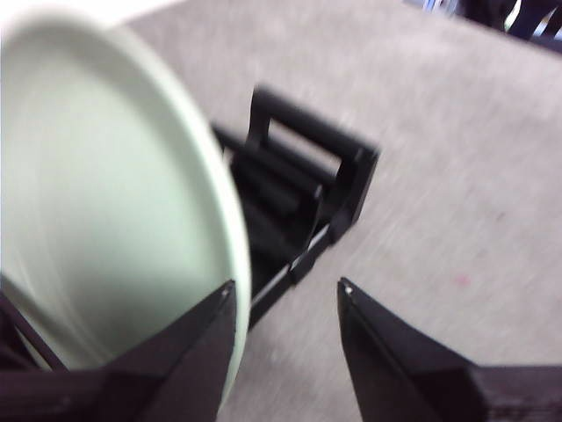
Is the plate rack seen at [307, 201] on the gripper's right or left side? right
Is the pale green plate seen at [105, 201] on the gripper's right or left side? left
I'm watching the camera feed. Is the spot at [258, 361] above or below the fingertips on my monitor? below
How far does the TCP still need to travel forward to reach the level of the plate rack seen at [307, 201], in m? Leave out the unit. 0.140
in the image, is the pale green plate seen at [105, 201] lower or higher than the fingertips higher
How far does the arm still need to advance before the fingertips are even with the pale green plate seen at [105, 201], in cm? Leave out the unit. 7.3
